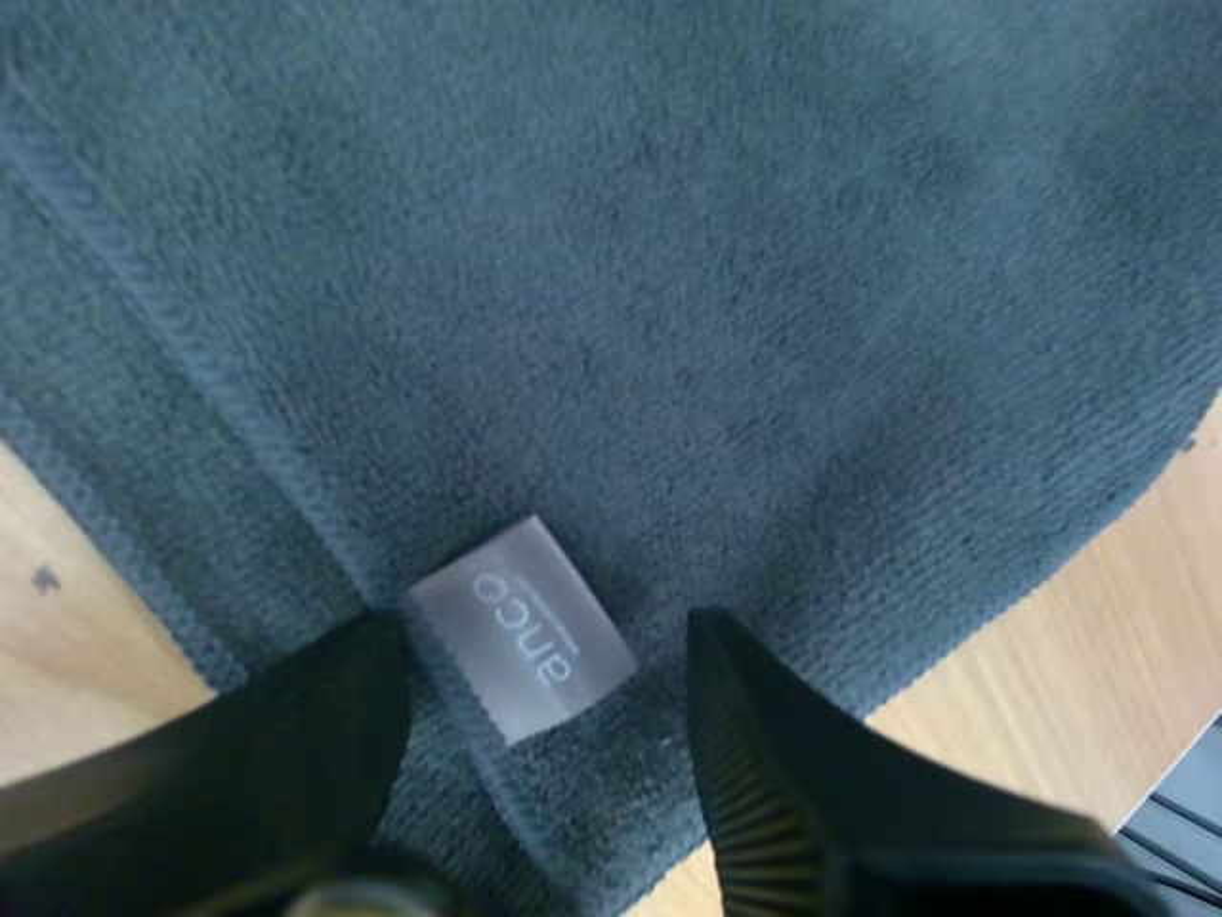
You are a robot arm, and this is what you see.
What's the grasp width for the white label, in mm? Say it as you would aloud.
Twenty millimetres
what is distance between the towel @ (764, 289) and the white label @ (524, 627)
[mm] Say it as you would aloud.
Sixty-two millimetres
i need the depth for the towel
[mm] Say it as you would aloud.
One hundred fifteen millimetres
